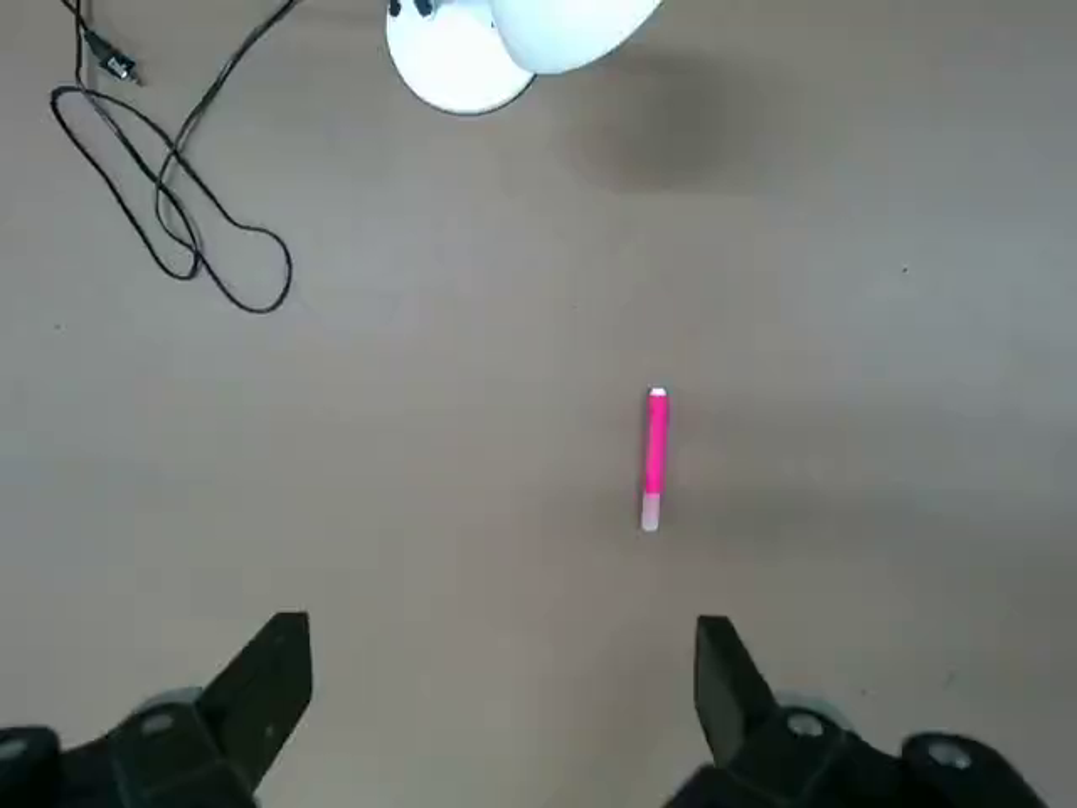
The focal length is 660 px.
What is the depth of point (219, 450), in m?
0.624
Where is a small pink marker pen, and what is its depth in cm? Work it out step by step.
Pixel: (657, 399)
Edges: (650, 531), (659, 388)
Apparent size = √((659 - 650)² + (531 - 388)²) = 143 px
Real size ≈ 13.3 cm
Distance from the camera = focal length · real size / apparent size = 660 · 13.3 / 143 = 61.4 cm
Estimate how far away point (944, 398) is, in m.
0.596
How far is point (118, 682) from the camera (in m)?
0.656
